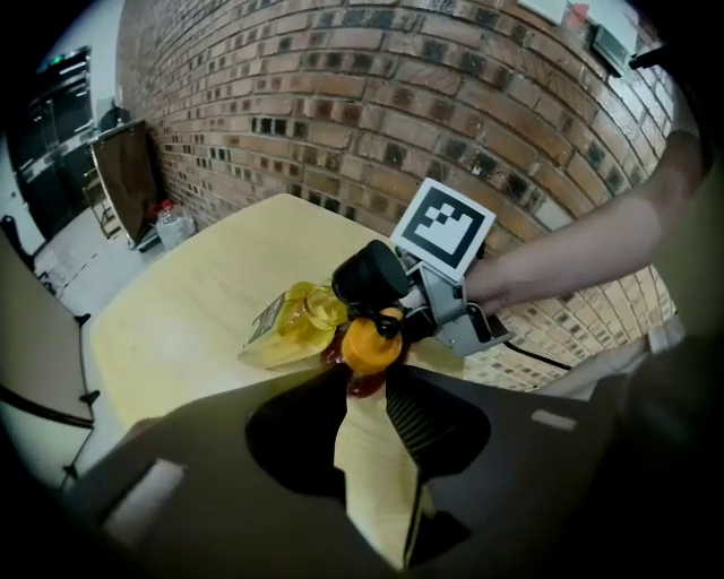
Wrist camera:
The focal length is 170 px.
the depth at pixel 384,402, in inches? ~7.8 inches
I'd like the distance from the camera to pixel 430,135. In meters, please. ~0.259 meters
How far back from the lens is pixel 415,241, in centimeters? ~13.0 centimeters
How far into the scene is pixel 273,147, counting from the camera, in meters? ~0.387 meters
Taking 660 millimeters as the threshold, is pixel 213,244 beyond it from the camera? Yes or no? no
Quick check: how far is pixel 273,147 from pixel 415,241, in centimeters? ~55.0 centimeters
